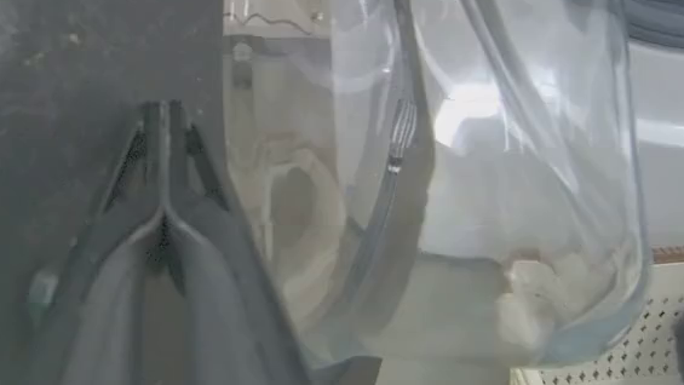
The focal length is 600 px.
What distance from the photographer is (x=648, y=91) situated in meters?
0.547

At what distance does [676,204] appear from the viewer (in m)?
0.594

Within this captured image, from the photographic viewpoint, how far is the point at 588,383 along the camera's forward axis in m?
0.646

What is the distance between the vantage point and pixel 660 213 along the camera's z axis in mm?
600

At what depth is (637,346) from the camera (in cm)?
63.3
